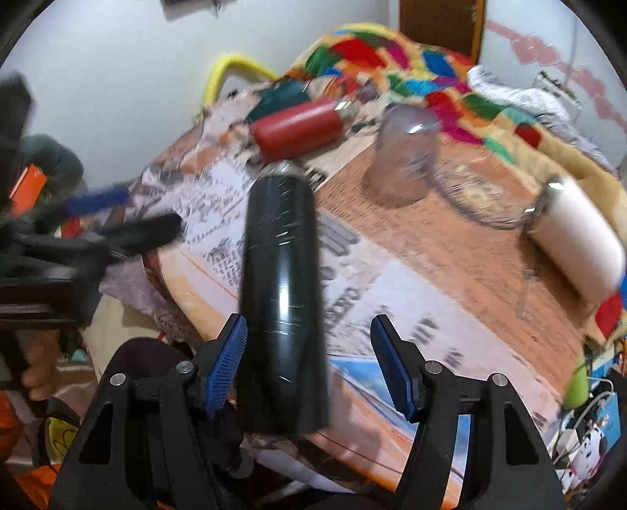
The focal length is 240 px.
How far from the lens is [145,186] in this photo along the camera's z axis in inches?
16.36

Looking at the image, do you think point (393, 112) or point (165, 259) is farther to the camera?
point (165, 259)

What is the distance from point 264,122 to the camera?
24.7cm

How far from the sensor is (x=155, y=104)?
2.725 feet

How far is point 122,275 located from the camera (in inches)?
13.80

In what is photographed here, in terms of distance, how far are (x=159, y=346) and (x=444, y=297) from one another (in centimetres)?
40.0

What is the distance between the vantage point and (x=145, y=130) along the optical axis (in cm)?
88.0

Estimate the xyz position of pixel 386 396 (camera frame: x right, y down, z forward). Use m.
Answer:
(0.062, 0.104, 0.156)

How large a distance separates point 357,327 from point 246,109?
2.043 feet

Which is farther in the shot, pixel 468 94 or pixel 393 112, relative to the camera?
pixel 468 94

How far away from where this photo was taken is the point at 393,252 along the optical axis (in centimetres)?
20.9

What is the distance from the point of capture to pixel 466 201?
21.9 centimetres

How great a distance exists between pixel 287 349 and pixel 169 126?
1322 millimetres

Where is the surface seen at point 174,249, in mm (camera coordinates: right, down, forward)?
(-153, -12, 256)

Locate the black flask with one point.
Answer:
(280, 290)

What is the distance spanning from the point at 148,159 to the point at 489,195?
1372 mm

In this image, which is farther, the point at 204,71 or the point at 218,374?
the point at 204,71

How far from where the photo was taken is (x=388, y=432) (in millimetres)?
142
